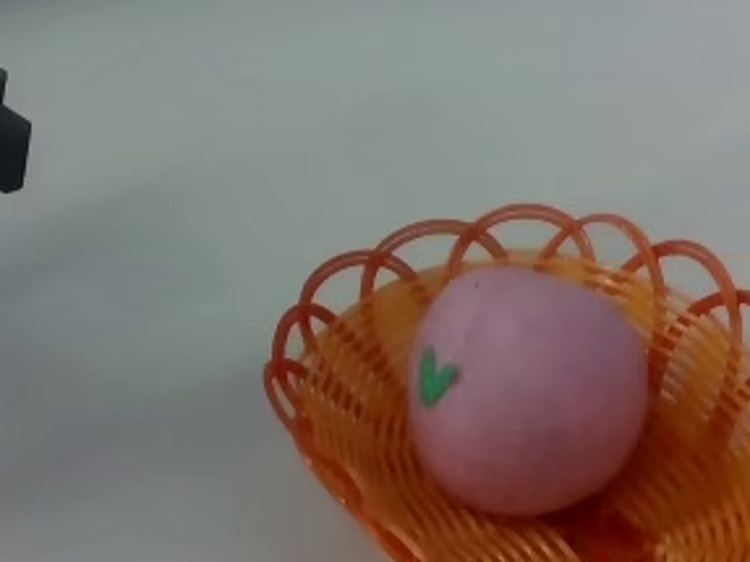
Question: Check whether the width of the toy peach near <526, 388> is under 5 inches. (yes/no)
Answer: Yes.

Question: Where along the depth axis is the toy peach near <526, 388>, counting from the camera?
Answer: 15.7 inches.

